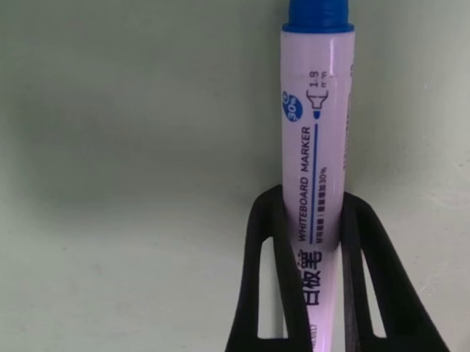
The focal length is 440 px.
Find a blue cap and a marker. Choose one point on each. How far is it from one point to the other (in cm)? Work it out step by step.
Blue cap: at (316, 5), depth: about 10.2 cm
Marker: at (316, 43), depth: about 11.2 cm
Offset across the image: about 0.5 cm
Depth offset = 11.2 - 10.2 = 1.0 cm
Distance = sqrt(offset across the image^2 + depth offset^2) = sqrt(0.5^2 + 1.0^2) = 1.1 cm
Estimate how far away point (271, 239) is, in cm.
13.2
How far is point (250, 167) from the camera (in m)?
0.120
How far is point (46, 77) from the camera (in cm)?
10.5
